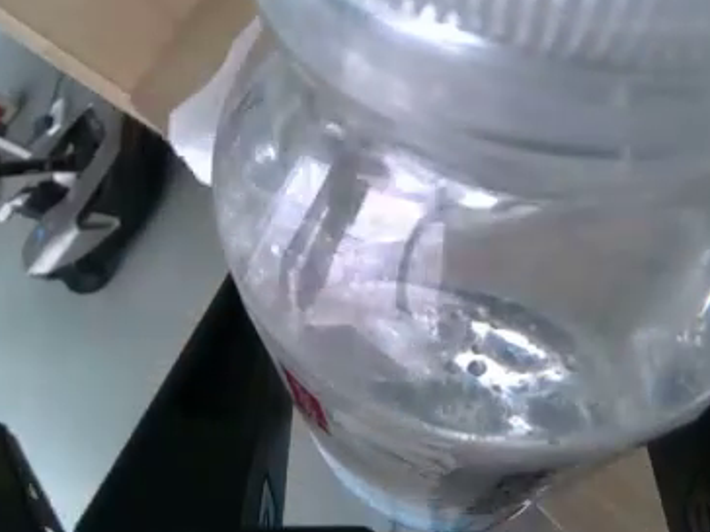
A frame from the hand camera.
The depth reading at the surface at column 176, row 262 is 1.92 m.
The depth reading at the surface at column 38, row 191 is 2.07 m.
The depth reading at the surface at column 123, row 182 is 1.98 m.
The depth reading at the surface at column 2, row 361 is 2.26 m.
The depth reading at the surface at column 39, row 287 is 2.32 m.
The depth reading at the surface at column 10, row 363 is 2.23 m.
